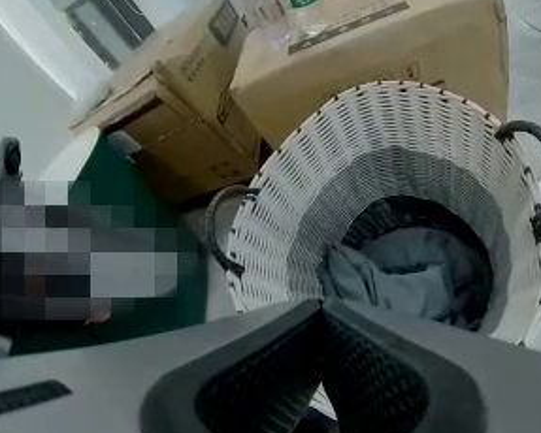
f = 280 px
Point 515,127 or point 242,38: which one is farther away from the camera?
point 242,38
I want to know how far point 225,311 is from the camera. Measure in cm. Number only.
83.2
Need to know the nearer one: point 110,183 or point 308,6.
point 308,6
Is it the case that point 153,68 is closer to the camera than point 506,287? True or false?
False
distance point 153,68 and point 110,183
Measure in cm. Number only.
30.0
How long would a straight line from point 506,287 to point 242,38 be? Measure in cm. Number only.
119.2
